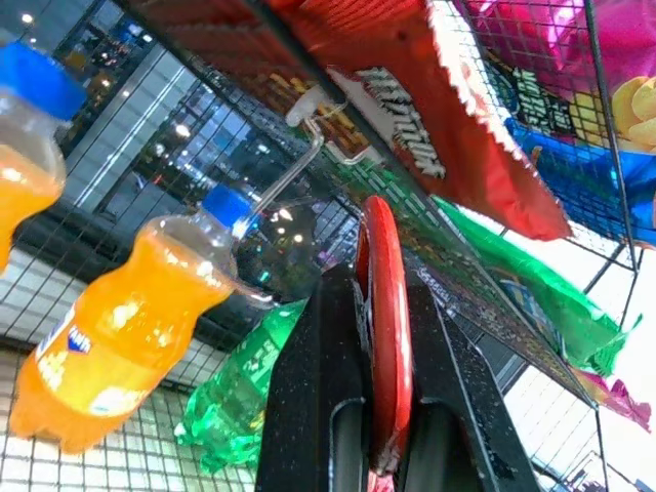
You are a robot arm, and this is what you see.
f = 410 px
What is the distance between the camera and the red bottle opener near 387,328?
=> around 6.1 cm
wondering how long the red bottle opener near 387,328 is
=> around 4.4 cm
